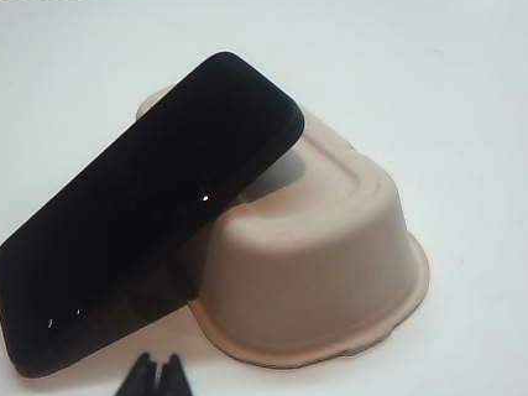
**Would a gripper nudging the phone straight to the image's vertical midline push it left or right? Format: JSON**
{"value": "right"}

**If the phone gets towed away from the middle of the image, which side goes last, left or right? Format: JSON**
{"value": "right"}

